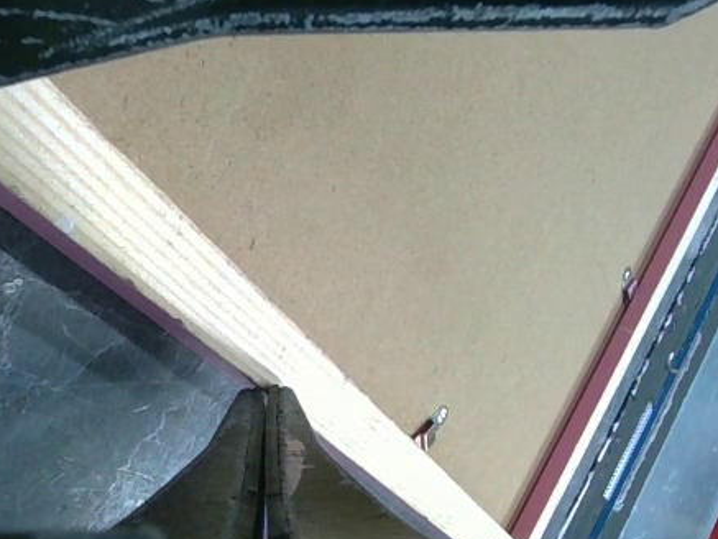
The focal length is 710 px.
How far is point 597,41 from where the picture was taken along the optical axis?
248mm

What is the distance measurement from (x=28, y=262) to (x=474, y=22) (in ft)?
0.273

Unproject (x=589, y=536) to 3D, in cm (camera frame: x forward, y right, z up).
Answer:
(45.4, 14.2, -16.8)

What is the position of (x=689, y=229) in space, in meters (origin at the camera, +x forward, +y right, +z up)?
(0.359, 0.155, 0.018)

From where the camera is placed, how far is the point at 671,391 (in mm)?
504

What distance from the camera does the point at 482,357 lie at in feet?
0.809

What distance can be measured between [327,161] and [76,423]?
0.250 ft

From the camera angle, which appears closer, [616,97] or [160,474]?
[160,474]

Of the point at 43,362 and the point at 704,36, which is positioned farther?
the point at 704,36

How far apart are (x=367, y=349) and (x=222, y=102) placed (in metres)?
0.085

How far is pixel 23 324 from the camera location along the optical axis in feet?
0.384

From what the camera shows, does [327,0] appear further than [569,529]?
No

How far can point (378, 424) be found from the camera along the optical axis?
189 mm

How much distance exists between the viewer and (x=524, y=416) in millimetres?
289

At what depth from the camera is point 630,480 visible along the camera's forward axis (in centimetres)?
48.0

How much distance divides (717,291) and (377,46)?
44.0cm

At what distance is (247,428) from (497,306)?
5.80 inches

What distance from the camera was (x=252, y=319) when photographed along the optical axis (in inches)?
5.55

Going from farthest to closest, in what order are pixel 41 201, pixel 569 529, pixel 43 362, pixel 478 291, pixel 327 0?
pixel 569 529, pixel 478 291, pixel 43 362, pixel 41 201, pixel 327 0

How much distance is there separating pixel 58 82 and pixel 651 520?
587 mm

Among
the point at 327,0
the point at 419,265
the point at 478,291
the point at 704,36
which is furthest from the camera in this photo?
the point at 704,36

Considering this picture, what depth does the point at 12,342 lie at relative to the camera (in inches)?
4.56

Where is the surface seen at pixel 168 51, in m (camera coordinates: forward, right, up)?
(0.119, -0.032, 0.037)
